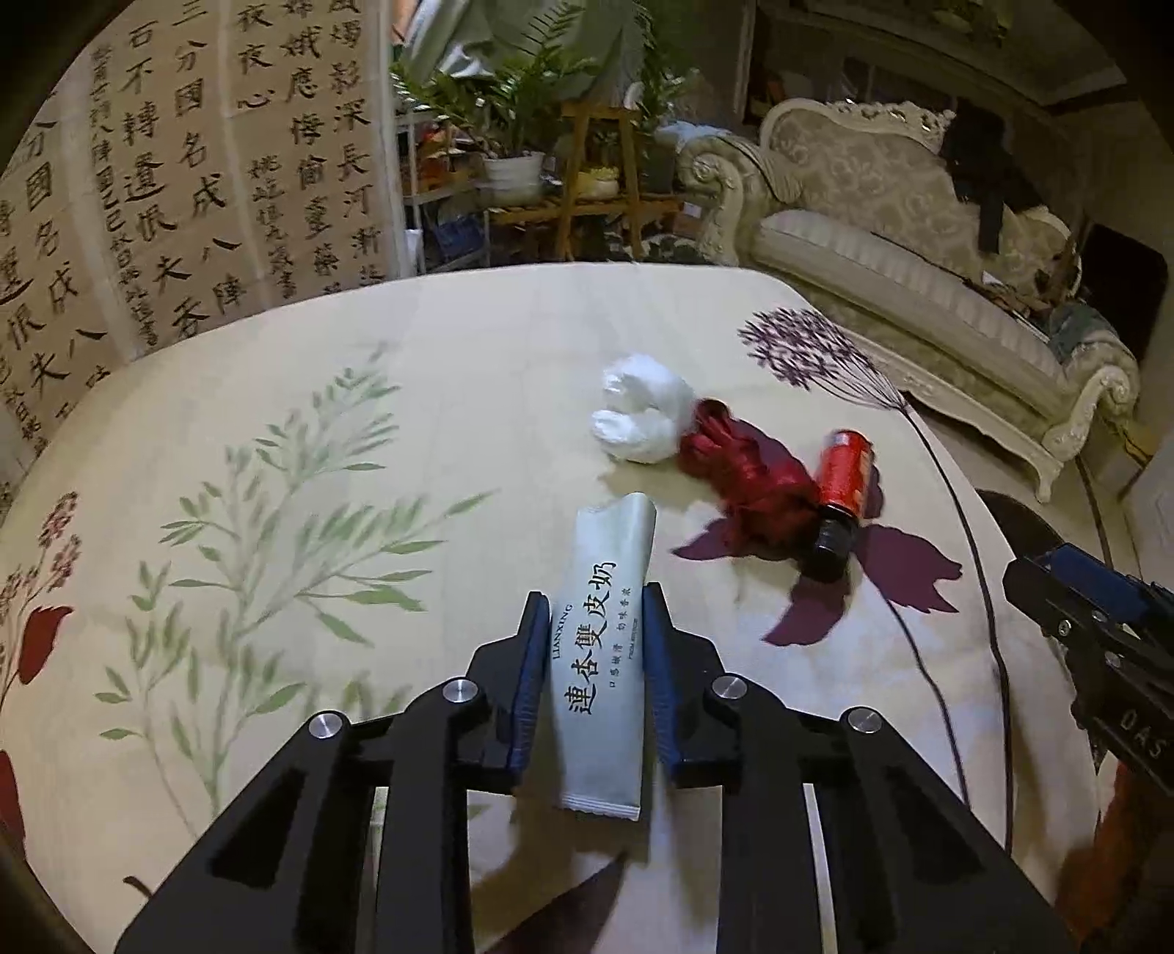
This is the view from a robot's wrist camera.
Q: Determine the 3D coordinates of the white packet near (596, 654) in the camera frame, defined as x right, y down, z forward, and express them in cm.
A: (0.1, 4.1, 10.9)
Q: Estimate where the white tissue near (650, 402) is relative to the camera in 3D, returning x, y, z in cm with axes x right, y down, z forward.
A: (2.2, -3.5, 17.1)
